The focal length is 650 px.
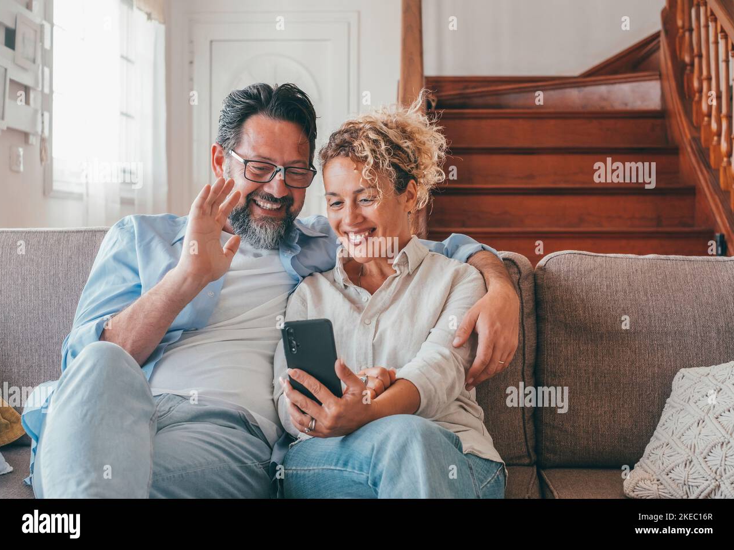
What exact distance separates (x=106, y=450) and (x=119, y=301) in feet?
1.68

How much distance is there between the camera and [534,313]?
1.48m

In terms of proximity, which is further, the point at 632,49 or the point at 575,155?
the point at 632,49

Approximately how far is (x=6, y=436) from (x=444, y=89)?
3546mm

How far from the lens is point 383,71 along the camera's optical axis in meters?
4.54

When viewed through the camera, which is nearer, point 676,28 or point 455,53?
point 676,28

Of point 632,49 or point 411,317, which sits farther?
point 632,49

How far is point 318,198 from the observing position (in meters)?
4.48

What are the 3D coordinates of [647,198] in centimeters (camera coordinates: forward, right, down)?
(303, 130, -36)

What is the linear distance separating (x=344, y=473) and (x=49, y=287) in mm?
891

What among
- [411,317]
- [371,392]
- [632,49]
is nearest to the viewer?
[371,392]

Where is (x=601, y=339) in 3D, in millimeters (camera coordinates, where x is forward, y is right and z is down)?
(1428, 512, 142)

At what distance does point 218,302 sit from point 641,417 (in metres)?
0.94

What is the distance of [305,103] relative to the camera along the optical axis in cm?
155

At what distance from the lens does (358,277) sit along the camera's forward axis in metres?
1.39

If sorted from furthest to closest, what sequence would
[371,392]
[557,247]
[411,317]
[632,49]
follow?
[632,49] → [557,247] → [411,317] → [371,392]

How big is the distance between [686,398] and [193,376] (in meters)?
0.97

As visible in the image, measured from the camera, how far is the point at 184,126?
4536 millimetres

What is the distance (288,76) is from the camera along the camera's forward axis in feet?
14.9

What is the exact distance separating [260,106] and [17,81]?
5.79 feet

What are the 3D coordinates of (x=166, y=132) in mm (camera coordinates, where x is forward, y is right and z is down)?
(4337, -1329, -945)

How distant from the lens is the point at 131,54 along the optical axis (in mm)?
3895

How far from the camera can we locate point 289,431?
121cm
